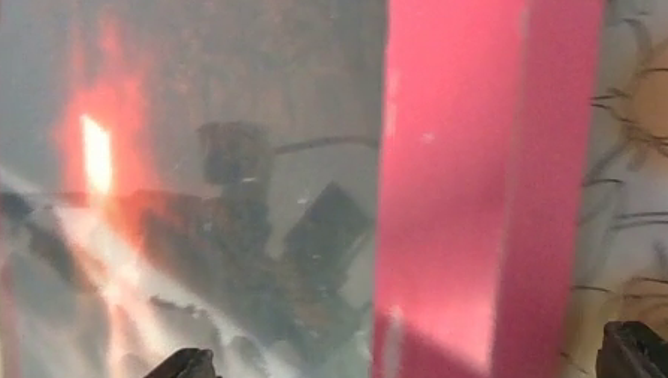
**Question:** Say which is nearer to the lens: the surface at [192, 151] or the surface at [483, 265].
**Answer:** the surface at [483, 265]

**Question:** Order the surface at [127, 157] and the surface at [262, 117] by distance to the camera: which is closest?
**Answer:** the surface at [262, 117]

**Question:** Need depth of the surface at [117, 56] from the camera. A rough figure will do.
**Answer:** 198 mm

**Question:** If I'm looking through this camera, how far away is the surface at [360, 305]? A rough figure will do.
**Answer:** 133 mm

